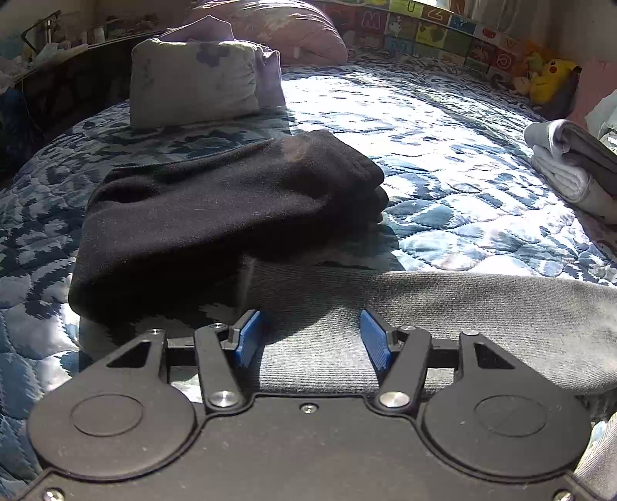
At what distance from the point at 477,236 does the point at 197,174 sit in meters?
0.244

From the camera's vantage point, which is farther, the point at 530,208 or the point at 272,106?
the point at 272,106

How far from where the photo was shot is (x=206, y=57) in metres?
0.346

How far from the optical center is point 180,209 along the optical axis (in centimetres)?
17.4

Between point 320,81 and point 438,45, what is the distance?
1158 millimetres

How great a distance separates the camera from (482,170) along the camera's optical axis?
13.04 inches

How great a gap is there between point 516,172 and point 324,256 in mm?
366

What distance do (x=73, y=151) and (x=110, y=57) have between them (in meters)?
0.924

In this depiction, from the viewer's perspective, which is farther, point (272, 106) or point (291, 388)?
point (272, 106)

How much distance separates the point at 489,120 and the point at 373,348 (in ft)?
2.569

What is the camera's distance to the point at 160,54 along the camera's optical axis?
0.322m

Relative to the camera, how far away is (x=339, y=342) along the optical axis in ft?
0.459

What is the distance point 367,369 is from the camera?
124 mm

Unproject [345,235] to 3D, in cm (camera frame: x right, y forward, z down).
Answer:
(2.5, 20.3, -0.9)

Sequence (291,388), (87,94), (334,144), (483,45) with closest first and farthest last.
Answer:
(291,388), (334,144), (87,94), (483,45)

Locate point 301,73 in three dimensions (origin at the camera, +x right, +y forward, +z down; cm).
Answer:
(-2.6, 75.4, -52.7)

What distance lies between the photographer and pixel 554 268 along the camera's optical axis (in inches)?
7.95

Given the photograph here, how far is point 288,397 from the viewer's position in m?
0.063

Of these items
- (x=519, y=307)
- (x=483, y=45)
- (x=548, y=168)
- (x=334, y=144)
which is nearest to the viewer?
(x=519, y=307)

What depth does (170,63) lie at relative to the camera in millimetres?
331

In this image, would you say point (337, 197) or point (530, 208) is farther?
point (530, 208)

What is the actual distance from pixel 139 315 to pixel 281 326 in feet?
0.281

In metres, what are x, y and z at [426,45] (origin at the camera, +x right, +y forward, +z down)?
(0.666, 1.239, -1.161)
